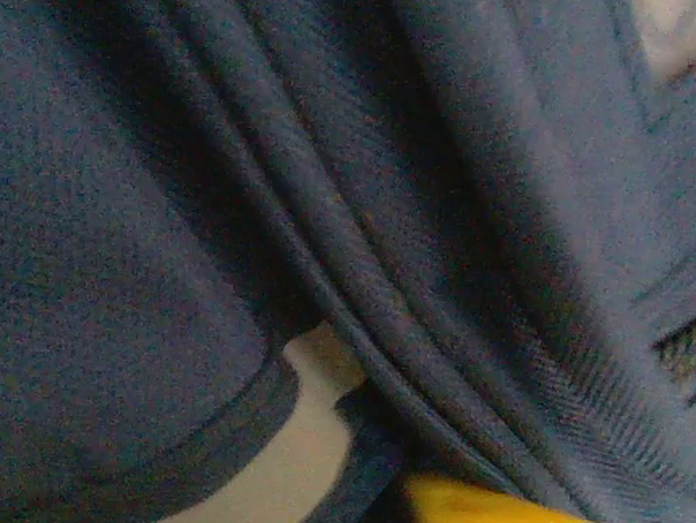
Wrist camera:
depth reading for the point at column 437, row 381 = 0.080 m
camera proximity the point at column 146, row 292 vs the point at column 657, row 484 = The point at column 146, row 292
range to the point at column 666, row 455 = 0.102 m
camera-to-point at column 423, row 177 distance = 0.078 m
